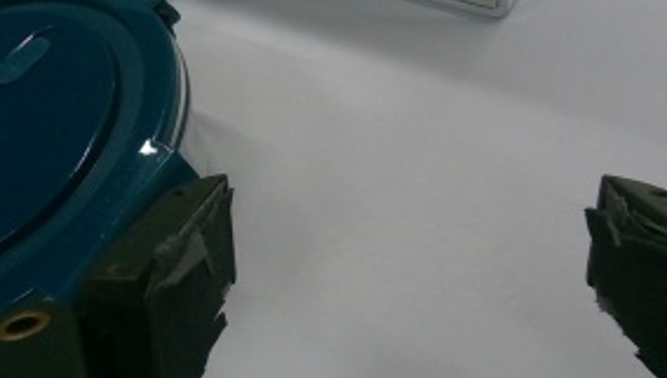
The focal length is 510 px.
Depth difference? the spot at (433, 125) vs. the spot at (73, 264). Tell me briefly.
It's 8.0 cm deeper.
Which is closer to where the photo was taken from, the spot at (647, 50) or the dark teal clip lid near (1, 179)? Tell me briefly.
The nearer one is the dark teal clip lid near (1, 179).
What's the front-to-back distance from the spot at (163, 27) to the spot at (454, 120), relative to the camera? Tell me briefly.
Just about 4.0 cm.
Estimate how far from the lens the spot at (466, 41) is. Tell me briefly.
About 24.1 cm.
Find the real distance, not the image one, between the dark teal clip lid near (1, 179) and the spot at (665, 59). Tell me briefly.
approx 25.9 cm
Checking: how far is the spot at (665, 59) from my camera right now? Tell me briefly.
I'd say 21.5 cm.
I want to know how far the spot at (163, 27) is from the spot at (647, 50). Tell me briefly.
Best guess: 20.4 cm.
